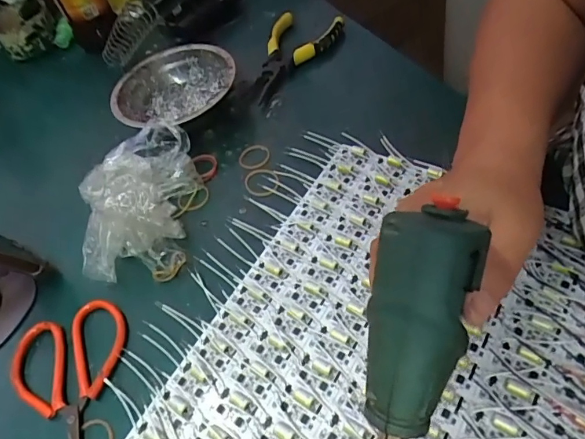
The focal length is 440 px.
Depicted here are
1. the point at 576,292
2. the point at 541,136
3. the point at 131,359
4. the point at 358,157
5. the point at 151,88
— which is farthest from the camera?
the point at 151,88

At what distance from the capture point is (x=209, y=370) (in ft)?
0.98

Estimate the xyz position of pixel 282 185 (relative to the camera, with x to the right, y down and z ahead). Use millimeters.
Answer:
(-8, -30, 378)

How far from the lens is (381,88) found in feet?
1.76

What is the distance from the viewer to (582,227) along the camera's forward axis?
256 mm

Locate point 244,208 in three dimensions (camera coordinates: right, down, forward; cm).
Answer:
(-4.1, -0.9, 37.5)

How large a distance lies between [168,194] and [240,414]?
19.9 centimetres

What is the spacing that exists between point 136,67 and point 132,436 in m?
0.34

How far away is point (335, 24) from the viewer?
441 mm

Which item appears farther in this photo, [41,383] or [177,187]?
[177,187]

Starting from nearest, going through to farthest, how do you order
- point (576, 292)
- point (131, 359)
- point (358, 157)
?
point (576, 292) < point (131, 359) < point (358, 157)

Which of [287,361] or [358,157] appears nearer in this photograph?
[287,361]

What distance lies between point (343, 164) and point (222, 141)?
12.4 cm

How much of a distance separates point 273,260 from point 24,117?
532 mm

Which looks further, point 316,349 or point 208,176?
point 208,176

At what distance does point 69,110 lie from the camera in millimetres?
640

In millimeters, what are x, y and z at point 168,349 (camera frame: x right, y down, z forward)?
(-88, 92, 313)

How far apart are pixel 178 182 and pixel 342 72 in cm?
22.5

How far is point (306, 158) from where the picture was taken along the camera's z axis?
1.278ft

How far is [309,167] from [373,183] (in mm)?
59

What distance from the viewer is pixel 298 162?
0.39m

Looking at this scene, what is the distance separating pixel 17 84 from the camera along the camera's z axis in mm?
611

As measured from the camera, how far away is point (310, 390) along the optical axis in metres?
0.28
